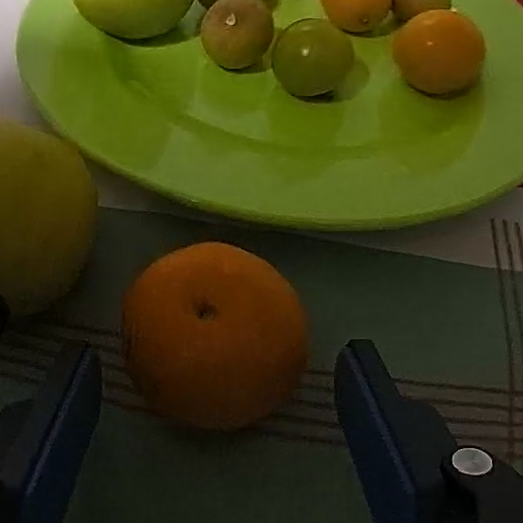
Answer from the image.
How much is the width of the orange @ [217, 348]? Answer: 4 cm
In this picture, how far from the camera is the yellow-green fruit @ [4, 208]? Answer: 12 cm
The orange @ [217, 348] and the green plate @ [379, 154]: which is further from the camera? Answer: The green plate
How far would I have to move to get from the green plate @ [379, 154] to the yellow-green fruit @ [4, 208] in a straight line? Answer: 11 cm
